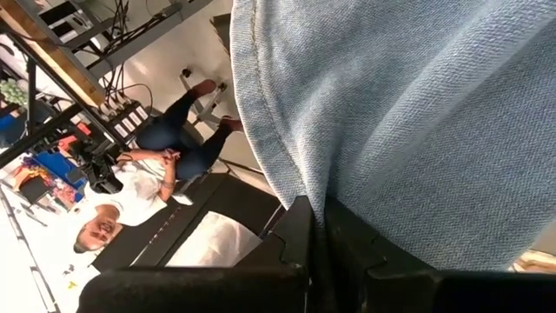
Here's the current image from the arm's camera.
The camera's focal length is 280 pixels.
* **dist the surface at (192, 43) to the surface at (87, 108):** 0.84 metres
* **more distant of the surface at (373, 251) / the surface at (248, 190):** the surface at (248, 190)
* **estimated depth of the surface at (234, 187):** 2.89 metres
* **depth reading for the surface at (221, 183):** 2.99 metres
* **the surface at (192, 43)/the surface at (221, 182) closer to camera:** the surface at (192, 43)
* **the surface at (87, 108) z-depth:** 1.18 metres
* **line length the surface at (221, 182) to the surface at (373, 251):** 3.03 metres
